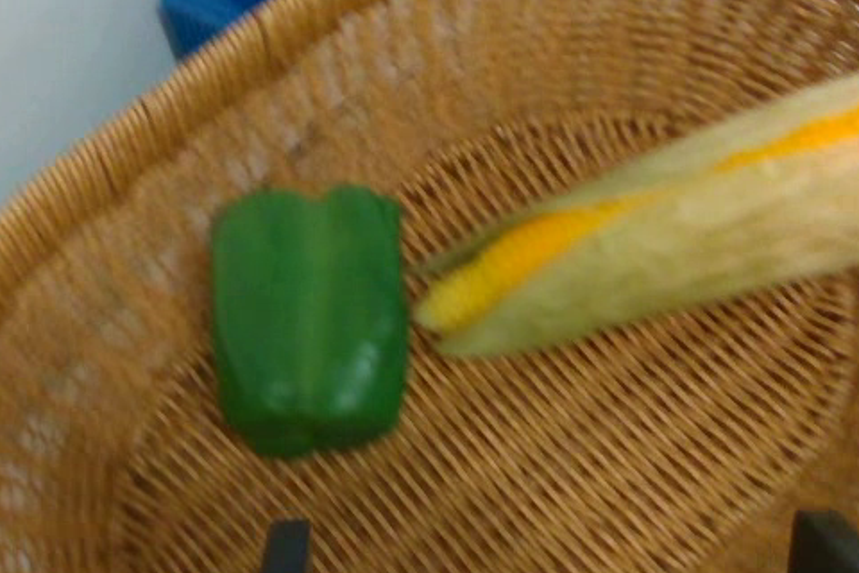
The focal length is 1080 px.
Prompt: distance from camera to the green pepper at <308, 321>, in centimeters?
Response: It's roughly 31.4 cm from the lens.

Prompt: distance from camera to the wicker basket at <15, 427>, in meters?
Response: I'd estimate 0.345 m.

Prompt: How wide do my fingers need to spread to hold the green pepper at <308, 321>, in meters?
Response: Roughly 0.058 m.

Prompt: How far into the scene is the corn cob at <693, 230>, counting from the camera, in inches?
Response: I'd estimate 12.4 in.

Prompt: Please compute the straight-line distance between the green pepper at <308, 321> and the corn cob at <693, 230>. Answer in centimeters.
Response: About 11.4 cm, straight-line.

